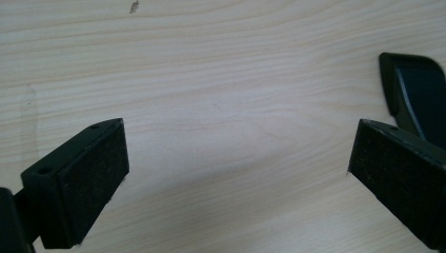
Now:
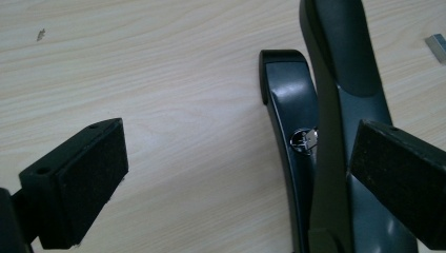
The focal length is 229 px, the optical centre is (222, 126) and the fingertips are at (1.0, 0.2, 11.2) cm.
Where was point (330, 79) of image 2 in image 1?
out of view
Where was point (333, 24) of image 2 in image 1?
out of view
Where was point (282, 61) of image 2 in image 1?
[415, 67]
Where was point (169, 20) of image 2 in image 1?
[276, 7]
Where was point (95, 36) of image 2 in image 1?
[194, 15]
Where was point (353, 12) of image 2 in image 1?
out of view
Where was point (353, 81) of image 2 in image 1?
out of view
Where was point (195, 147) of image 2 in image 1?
[318, 158]
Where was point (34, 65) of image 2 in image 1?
[127, 40]
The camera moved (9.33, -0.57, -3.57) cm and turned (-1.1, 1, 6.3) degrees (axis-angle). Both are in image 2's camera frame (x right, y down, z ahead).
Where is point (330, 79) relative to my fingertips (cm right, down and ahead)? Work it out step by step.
In image 1: out of view, so can't triangulate
Estimated depth ≈ 12.3 cm
Right of the camera = (x - centre x) × depth / focal length = (330 - 222) × 12.3 / 229 = 5.8 cm
Down from the camera = (y - centre y) × depth / focal length = (79 - 126) × 12.3 / 229 = -2.5 cm
From the fingertips = (right, down, depth) - fingertips = (5.8, -2.5, 12.3) - (1.0, 0.2, 11.2) = (4.8, -2.7, 1.1) cm
Between the fingers? no
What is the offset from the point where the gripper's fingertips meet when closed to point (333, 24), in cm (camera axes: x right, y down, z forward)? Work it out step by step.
In image 1: out of view, so can't triangulate
Estimated depth ≈ 12.2 cm
Right of the camera = (x - centre x) × depth / focal length = (333 - 222) × 12.2 / 229 = 5.9 cm
Down from the camera = (y - centre y) × depth / focal length = (24 - 126) × 12.2 / 229 = -5.4 cm
From the fingertips = (right, down, depth) - fingertips = (5.9, -5.4, 12.2) - (1.0, 0.2, 11.2) = (4.9, -5.6, 1.0) cm
Between the fingers? no
